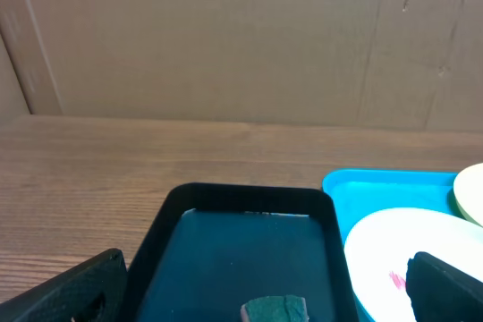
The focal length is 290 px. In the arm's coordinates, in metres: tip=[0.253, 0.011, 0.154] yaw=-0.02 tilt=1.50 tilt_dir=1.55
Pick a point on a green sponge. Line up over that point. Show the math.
Green sponge: pixel (269, 309)
Spot straight below the gripper: below the picture
Error right in the picture ≈ 0.008 m
Error up in the picture ≈ 0.073 m
Picture right, in the arm's axes = (cos(yaw), sin(yaw)) = (cos(-0.02), sin(-0.02)) = (1.000, -0.020)
Picture up, in the arm's axes = (-sin(yaw), cos(yaw)) = (0.020, 1.000)
Move = error right × picture right + error up × picture up = 0.008 × (1.000, -0.020) + 0.073 × (0.020, 1.000) = (0.009, 0.073) m
Target = tip + move = (0.253, 0.011) + (0.009, 0.073) = (0.262, 0.084) m
Length of the move = √(0.009² + 0.073²) = 0.074 m
Lined up before moving (within 0.02 m)? 0.074 ≥ 0.02, so no
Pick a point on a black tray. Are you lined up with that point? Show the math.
Black tray: pixel (241, 244)
Spot straight below the gripper: below the picture
Error right in the picture ≈ -0.021 m
Error up in the picture ≈ 0.167 m
Picture right, in the arm's axes = (cos(yaw), sin(yaw)) = (cos(-0.02), sin(-0.02)) = (1.000, -0.020)
Picture up, in the arm's axes = (-sin(yaw), cos(yaw)) = (0.020, 1.000)
Move = error right × picture right + error up × picture up = -0.021 × (1.000, -0.020) + 0.167 × (0.020, 1.000) = (-0.018, 0.167) m
Target = tip + move = (0.253, 0.011) + (-0.018, 0.167) = (0.235, 0.178) m
Length of the move = √((-0.018)² + 0.167²) = 0.168 m
Lined up (within 0.02 m)? 0.168 ≥ 0.02, so no
